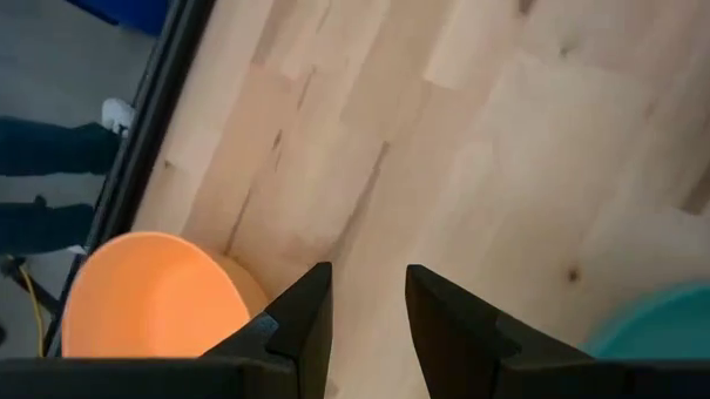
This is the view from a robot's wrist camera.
In which direction and by how much should the end effector translate sideways to align with the teal bowl at (646, 322) (cm)? Round it.

right 13

Quick one: lateral offset from the jaws to the orange bowl at (155, 305) (cm)? Round it.

left 16

Approach-axis distance from fingertips to the teal bowl at (646, 322), please. Answer in cm. Round it.

5

